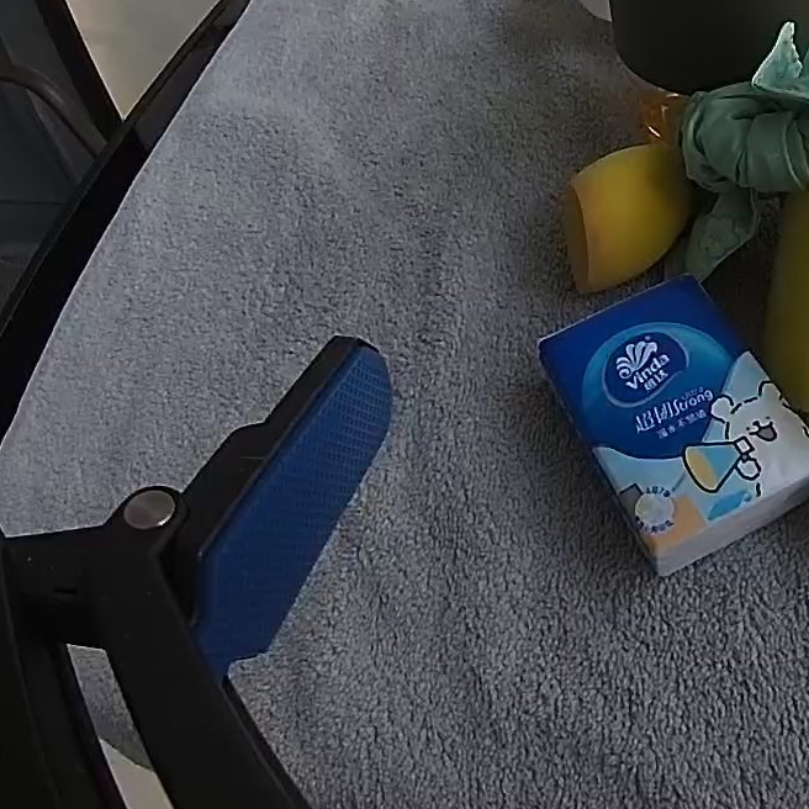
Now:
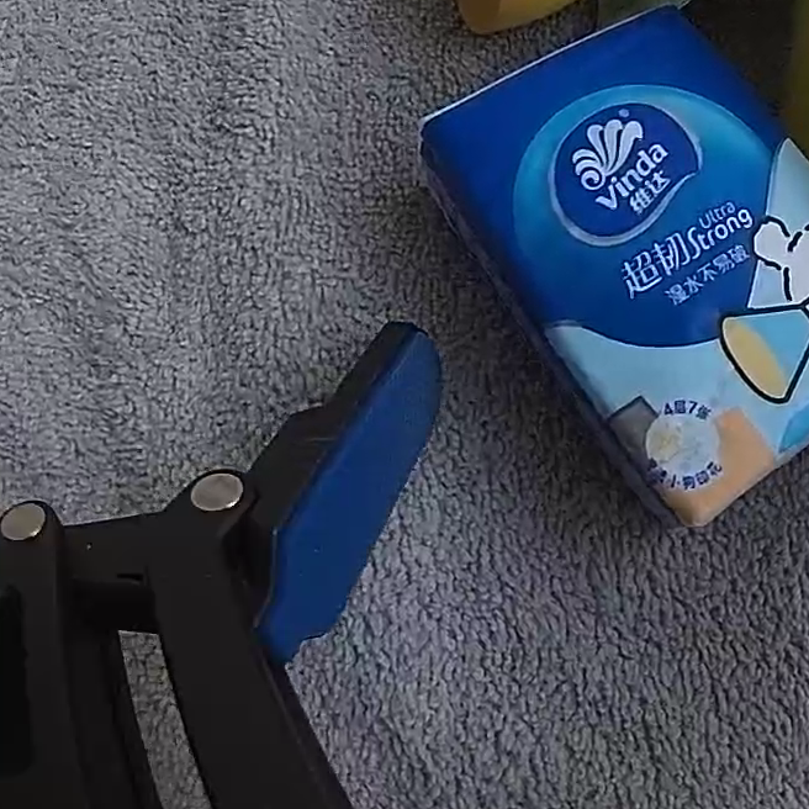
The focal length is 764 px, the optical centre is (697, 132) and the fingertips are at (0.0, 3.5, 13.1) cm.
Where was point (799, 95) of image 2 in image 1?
[771, 322]
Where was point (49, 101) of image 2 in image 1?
[310, 316]
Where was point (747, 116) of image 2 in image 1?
[722, 338]
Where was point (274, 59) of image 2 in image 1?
[458, 303]
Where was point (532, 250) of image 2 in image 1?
[589, 409]
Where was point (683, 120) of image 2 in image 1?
[681, 341]
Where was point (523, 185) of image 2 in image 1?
[588, 376]
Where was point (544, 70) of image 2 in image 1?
[607, 314]
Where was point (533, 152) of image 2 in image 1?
[595, 359]
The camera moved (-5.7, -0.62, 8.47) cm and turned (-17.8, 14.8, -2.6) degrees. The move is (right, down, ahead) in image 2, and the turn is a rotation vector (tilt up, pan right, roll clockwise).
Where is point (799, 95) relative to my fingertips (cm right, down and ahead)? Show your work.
Same point in image 1: (771, 322)
Lens distortion: small
With the camera's turn undone = (771, 322) rotated by (17.8, -14.8, 2.6) degrees = (568, 79)
Parallax in x = 568 - 799 = -231 px
Pixels from centre = 568 - 697 = -129 px
Depth = (focal length · move right - pixels from centre · move ahead) / parallax = (764 · (-5.7) - (-129) · 8.47) / (-231) = (-4354.8 - (-1092.63)) / (-231) = -3262.17 / (-231) = 14.1 cm
Right of the camera = (x - centre x) · depth / focal length = (799 - 697) · 14.1 / 764 = 1.9 cm
Down from the camera = (y - centre y) · depth / focal length = (95 - 132) · 14.1 / 764 = -0.7 cm
From the fingertips = (right, down, depth) - fingertips = (1.9, -0.7, 14.1) - (0.0, 3.5, 13.1) = (1.9, -4.2, 1.0) cm
Between the fingers? no
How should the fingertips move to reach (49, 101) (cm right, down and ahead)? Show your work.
Same point in image 1: (310, 316)
Lens distortion: too large to triangulate
Estimated depth ≈ 12.1 cm
Right of the camera ≈ -14.1 cm
Down from the camera ≈ -0.7 cm
From the fingertips = (right, down, depth) - fingertips = (-14.1, -0.7, 12.1) - (0.0, 3.5, 13.1) = (-14.1, -4.2, -1.0) cm
Between the fingers? no
